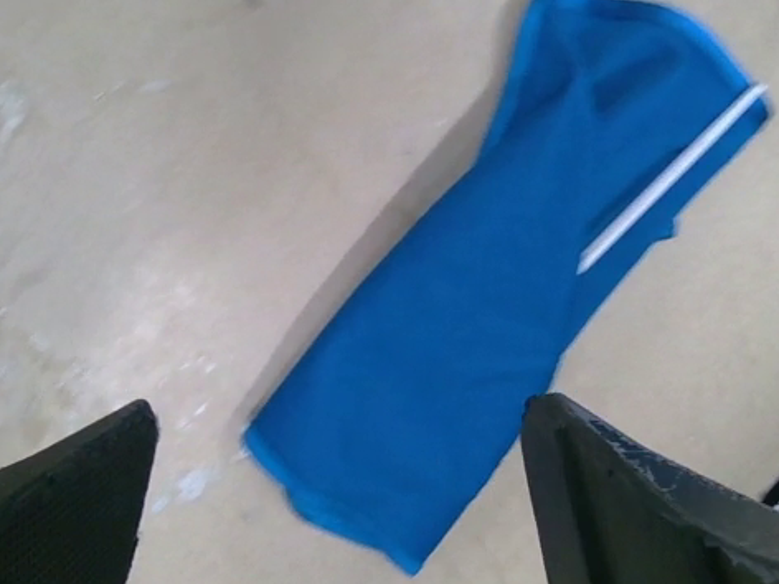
1. teleop check: sideways distance from claw to the blue napkin at pixel (631, 109)?
Right: 10.6 cm
2. How far do the arm's fingertips sit from the thin strip at pixel (723, 122)?
22.5 cm
3. How far ahead of your fingertips is the blue napkin at pixel (631, 109), counting only the way the gripper faces?
16.5 cm
